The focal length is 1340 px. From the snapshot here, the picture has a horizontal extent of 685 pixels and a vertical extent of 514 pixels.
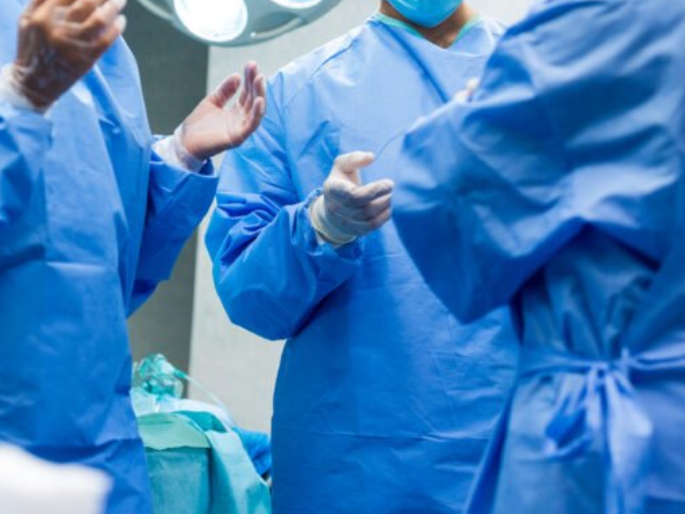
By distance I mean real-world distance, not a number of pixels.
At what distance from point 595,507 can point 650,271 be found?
0.22m

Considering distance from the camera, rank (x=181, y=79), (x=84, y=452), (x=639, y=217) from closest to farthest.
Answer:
(x=639, y=217) < (x=84, y=452) < (x=181, y=79)

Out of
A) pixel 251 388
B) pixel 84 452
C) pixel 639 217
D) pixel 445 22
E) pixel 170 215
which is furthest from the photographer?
pixel 251 388

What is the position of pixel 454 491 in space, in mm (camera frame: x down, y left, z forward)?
(316, -149, 1845)

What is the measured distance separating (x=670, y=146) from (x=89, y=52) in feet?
1.87

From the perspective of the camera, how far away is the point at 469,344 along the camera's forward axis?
1.89 m

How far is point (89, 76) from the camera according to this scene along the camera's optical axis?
5.39 ft

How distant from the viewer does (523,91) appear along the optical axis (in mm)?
1288

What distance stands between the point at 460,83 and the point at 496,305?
0.75 meters

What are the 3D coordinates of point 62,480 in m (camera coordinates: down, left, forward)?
(0.13, 0.17, 0.80)

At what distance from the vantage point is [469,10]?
7.26ft

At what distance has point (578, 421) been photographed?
1233 mm

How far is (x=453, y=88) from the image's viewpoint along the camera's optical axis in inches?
80.3

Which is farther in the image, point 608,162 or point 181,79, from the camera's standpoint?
point 181,79

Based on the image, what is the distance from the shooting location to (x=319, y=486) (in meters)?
1.92

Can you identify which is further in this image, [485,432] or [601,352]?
[485,432]

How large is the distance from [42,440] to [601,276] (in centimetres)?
61

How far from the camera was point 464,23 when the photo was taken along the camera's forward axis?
2.17 metres

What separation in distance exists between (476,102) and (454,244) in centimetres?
14

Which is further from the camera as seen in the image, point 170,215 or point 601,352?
point 170,215

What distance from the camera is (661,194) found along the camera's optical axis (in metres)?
1.22

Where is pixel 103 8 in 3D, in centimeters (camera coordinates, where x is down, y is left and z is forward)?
(-25, 24, 134)

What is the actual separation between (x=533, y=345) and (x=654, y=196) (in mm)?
196
